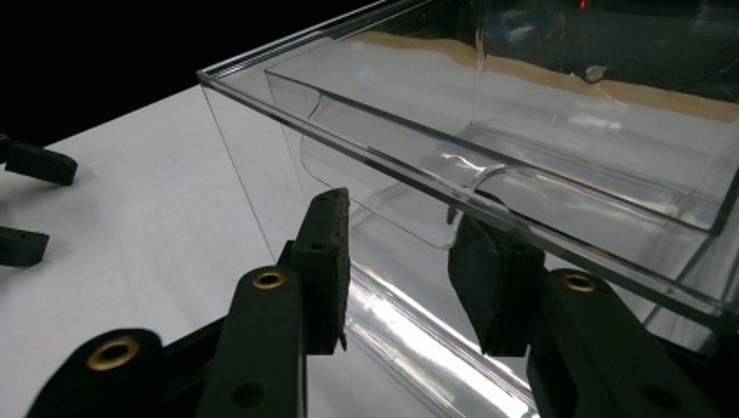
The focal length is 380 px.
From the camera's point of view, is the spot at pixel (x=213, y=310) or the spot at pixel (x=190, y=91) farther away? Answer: Of the spot at pixel (x=190, y=91) and the spot at pixel (x=213, y=310), the more remote from the camera is the spot at pixel (x=190, y=91).
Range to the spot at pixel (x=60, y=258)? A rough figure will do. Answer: From the look of it, the spot at pixel (x=60, y=258) is 239 mm from the camera.
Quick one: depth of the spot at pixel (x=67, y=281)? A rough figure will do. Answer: The distance from the camera to the spot at pixel (x=67, y=281) is 223 mm.
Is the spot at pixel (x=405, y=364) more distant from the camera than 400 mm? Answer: No
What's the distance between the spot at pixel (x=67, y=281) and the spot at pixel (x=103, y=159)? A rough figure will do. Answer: Measured point to point, the spot at pixel (x=67, y=281) and the spot at pixel (x=103, y=159) are 146 mm apart.
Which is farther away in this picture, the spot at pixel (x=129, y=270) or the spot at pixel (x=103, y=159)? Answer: Of the spot at pixel (x=129, y=270) and the spot at pixel (x=103, y=159), the one with the larger depth is the spot at pixel (x=103, y=159).
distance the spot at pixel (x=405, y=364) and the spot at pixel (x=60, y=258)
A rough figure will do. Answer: The spot at pixel (x=405, y=364) and the spot at pixel (x=60, y=258) are 228 mm apart.
